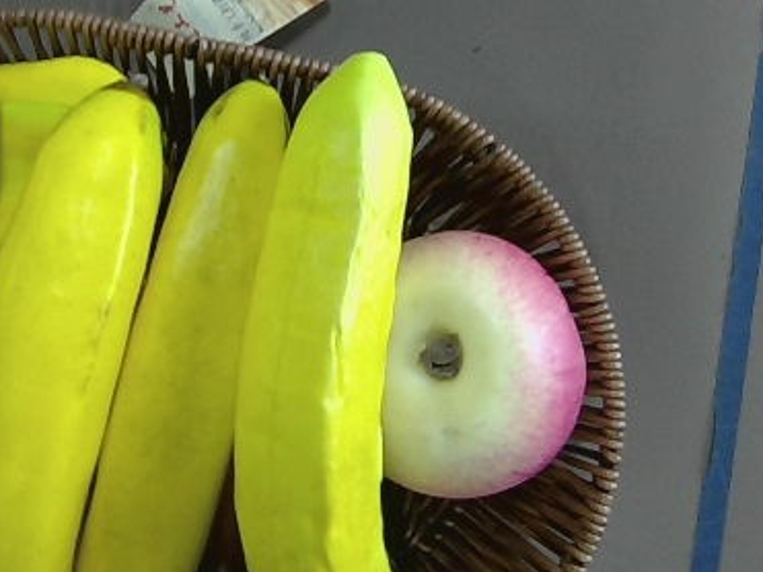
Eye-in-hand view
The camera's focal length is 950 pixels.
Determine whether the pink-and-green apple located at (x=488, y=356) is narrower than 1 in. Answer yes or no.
no
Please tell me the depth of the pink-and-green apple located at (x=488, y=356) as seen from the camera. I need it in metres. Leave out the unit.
0.267
